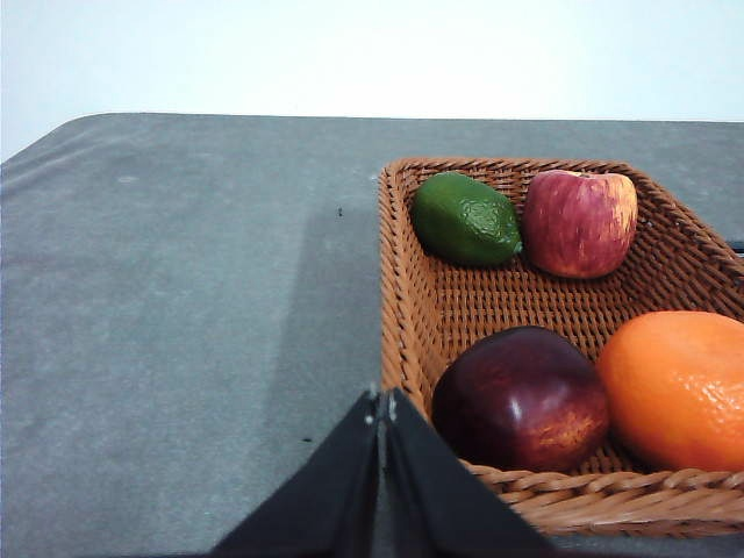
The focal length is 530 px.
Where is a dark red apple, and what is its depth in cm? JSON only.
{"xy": [521, 399], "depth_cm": 19.6}
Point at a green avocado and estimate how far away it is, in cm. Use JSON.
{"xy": [465, 217], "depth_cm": 34.6}
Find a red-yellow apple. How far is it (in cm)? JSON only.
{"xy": [579, 222], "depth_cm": 32.5}
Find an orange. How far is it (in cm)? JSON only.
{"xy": [675, 386], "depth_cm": 20.6}
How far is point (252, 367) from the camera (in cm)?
29.9
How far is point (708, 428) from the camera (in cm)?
19.7
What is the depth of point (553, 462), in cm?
19.5
